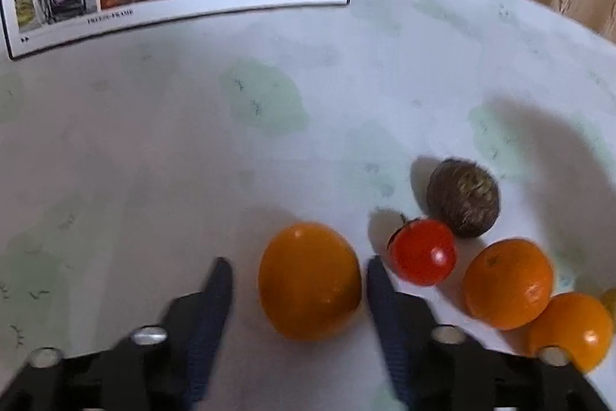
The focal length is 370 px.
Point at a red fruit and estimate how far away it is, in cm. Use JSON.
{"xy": [422, 256], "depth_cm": 13.4}
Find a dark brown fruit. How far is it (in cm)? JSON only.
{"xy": [462, 194], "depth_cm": 15.5}
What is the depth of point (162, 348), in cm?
7.1
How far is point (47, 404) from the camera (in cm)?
4.8
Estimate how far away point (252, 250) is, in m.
0.146
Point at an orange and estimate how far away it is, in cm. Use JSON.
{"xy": [310, 277], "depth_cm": 11.1}
